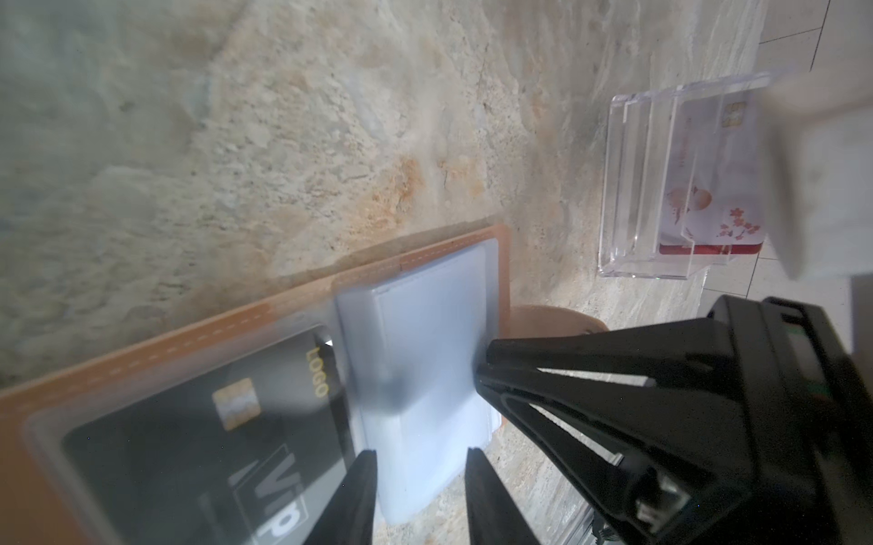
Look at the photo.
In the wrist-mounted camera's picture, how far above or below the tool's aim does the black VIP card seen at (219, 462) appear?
Up 0.7 inches
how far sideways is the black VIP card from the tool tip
Left 2.0 inches
